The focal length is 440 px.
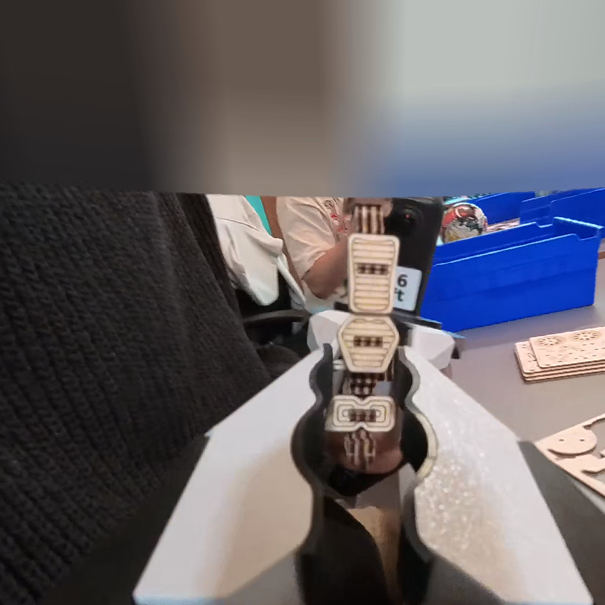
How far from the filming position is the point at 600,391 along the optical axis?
0.35m

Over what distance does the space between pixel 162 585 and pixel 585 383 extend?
0.42 metres

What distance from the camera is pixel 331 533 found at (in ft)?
0.85

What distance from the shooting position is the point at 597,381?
371 millimetres

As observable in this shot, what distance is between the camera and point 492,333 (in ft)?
1.89

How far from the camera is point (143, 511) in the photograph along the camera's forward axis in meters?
0.08

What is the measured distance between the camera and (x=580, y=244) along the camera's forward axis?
0.55m

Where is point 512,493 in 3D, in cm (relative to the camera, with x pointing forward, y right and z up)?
(7.0, 3.8, -3.5)

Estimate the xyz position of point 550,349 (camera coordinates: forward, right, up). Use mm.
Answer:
(442, 270, -54)

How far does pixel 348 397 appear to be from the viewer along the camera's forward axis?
0.454 ft

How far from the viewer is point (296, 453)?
3.44 inches

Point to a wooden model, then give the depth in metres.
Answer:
(360, 418), 0.139 metres
